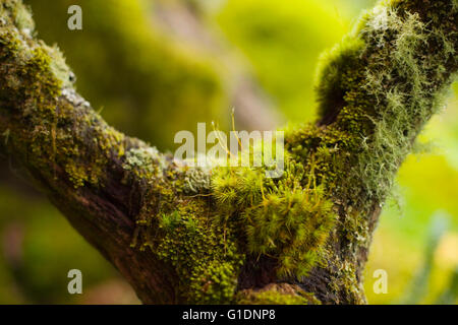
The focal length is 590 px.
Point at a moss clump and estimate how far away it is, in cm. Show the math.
Pixel: (276, 214)
Edge pixels: (216, 170), (322, 247)
Span in the image = sqrt((322 - 216)^2 + (247 - 170)^2) = 131 px
Physical span ≈ 6.0 cm
Distance from the camera = focal length * physical span / span in the image = 590 * 6.0 / 131 = 27.0 cm
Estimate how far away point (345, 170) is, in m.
0.285
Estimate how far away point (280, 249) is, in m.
0.268
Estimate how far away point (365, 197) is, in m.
0.292
